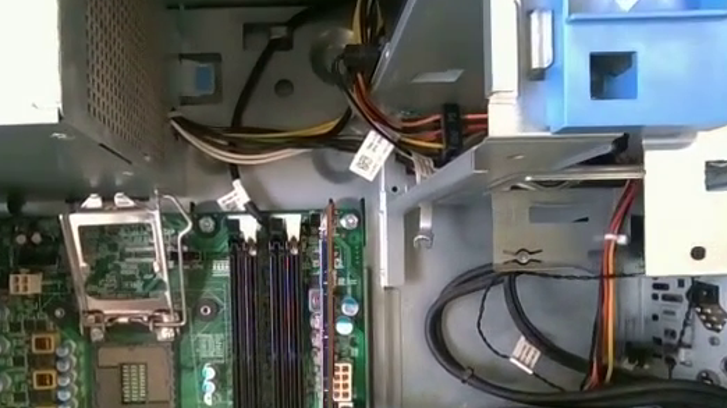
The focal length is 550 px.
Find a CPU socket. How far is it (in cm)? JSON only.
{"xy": [128, 372], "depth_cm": 28.1}
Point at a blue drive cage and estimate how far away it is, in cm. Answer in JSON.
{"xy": [624, 25], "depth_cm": 12.2}
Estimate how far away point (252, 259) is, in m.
0.273
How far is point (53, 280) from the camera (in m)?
0.280
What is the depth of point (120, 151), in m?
0.185
